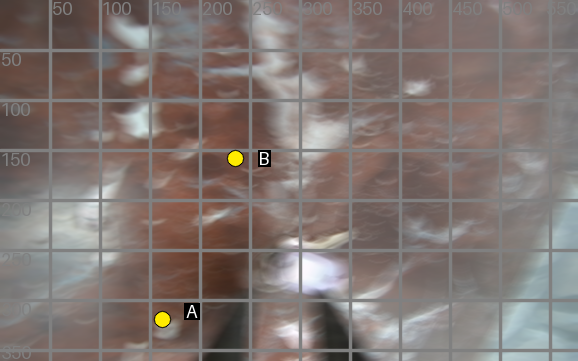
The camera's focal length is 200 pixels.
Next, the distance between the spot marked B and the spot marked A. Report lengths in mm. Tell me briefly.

Straight line: 71 mm.

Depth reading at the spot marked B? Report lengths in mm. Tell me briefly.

Roughly 85 mm from the viewpoint.

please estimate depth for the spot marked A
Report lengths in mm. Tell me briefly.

Roughly 87 mm from the viewpoint.

